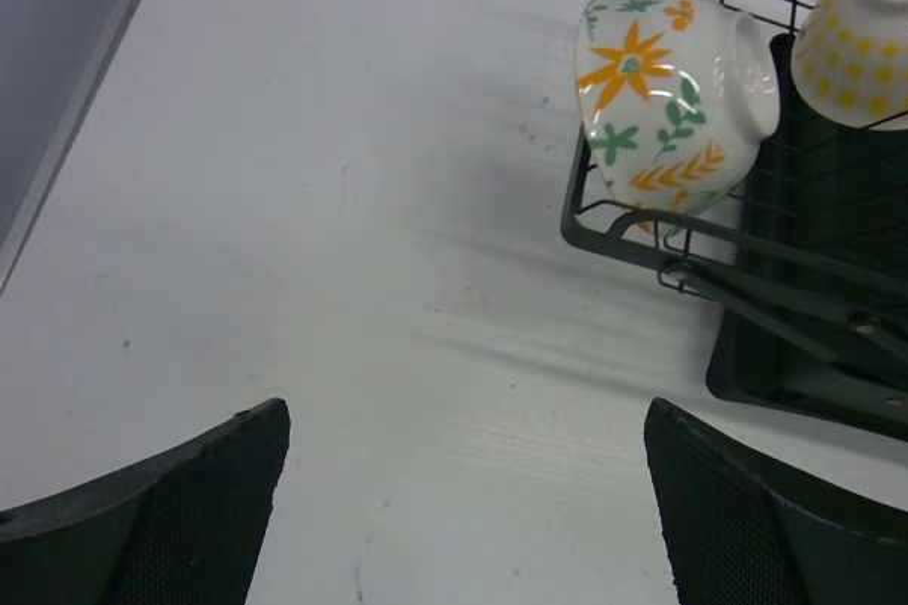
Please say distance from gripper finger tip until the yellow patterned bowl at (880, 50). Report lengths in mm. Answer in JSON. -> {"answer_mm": 310}
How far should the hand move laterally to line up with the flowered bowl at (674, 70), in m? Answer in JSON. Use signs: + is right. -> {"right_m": 0.082}
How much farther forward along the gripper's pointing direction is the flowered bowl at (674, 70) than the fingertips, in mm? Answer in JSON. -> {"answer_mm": 156}
